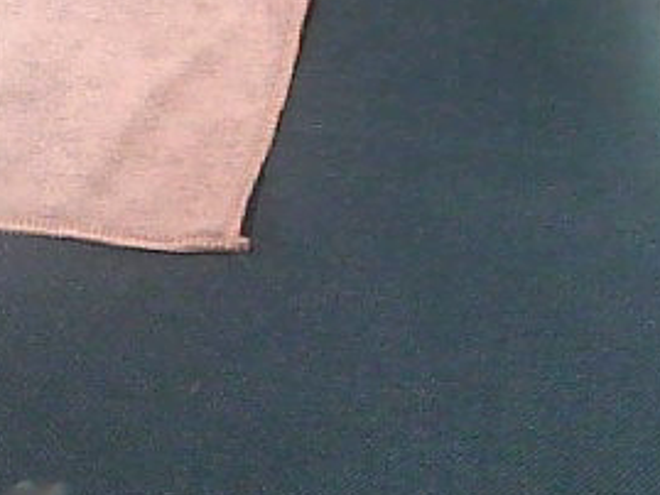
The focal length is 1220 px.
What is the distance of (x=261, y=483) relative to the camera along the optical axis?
1.136 ft

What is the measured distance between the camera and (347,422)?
358mm

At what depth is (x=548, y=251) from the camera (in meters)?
0.40

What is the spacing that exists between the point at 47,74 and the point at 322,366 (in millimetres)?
157

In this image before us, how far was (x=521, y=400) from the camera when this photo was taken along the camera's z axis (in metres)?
0.36

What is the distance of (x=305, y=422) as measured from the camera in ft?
1.18

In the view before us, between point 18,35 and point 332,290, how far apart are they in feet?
0.53

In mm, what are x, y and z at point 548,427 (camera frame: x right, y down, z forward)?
(64, 53, 355)

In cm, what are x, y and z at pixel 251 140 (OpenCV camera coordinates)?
(-2.7, -3.7, 42.7)

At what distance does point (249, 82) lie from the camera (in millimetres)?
445

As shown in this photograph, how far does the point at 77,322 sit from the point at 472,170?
0.14m

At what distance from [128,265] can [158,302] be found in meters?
0.02

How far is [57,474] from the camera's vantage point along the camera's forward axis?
0.35 meters

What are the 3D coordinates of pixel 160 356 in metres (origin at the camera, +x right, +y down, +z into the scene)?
(-0.051, 0.033, 0.374)

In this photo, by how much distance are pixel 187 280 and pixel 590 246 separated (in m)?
0.13

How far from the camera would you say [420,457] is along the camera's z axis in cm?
35.0

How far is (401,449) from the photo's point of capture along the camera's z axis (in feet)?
1.15

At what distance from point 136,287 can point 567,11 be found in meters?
0.20
